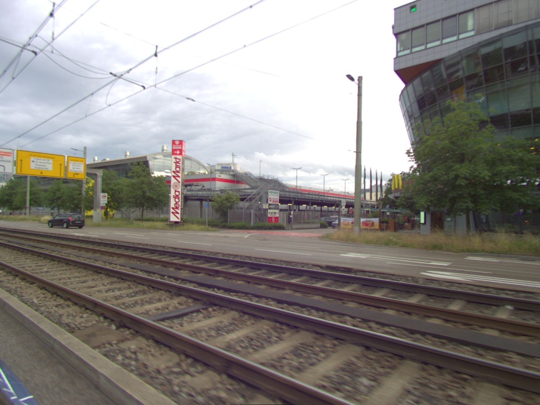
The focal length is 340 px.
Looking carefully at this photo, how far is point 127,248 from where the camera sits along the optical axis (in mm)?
13933

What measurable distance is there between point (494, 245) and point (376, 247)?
17.3 ft

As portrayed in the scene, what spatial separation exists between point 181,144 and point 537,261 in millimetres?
33391

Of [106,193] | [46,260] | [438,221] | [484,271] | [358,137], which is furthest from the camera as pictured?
[106,193]

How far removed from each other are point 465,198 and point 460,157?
2.89m

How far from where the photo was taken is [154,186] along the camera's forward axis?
42.6 meters

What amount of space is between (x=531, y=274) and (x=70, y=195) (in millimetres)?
60619

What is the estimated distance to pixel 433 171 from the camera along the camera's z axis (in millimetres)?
18285

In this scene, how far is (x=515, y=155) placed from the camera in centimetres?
1697

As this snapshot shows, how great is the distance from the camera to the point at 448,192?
2076cm

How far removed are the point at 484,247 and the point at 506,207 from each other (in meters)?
3.47

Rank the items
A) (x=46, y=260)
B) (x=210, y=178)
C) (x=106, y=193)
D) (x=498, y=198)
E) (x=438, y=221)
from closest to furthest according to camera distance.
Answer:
(x=46, y=260) < (x=498, y=198) < (x=438, y=221) < (x=106, y=193) < (x=210, y=178)

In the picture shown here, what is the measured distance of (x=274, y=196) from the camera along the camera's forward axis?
42.3 metres

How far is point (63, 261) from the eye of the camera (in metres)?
10.1

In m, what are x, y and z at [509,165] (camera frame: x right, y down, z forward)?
(11.42, -1.69, 16.17)

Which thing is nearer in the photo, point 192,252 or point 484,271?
point 484,271

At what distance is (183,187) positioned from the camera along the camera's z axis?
1530 inches

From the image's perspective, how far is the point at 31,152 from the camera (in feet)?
127

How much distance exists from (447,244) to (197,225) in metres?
33.0

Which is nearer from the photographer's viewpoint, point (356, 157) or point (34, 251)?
point (34, 251)

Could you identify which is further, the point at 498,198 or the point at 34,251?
the point at 498,198

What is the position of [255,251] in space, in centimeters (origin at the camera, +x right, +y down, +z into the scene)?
(-61, 198, 1389)

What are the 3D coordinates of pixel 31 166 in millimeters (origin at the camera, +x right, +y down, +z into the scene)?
(-27600, -4048, 38670)
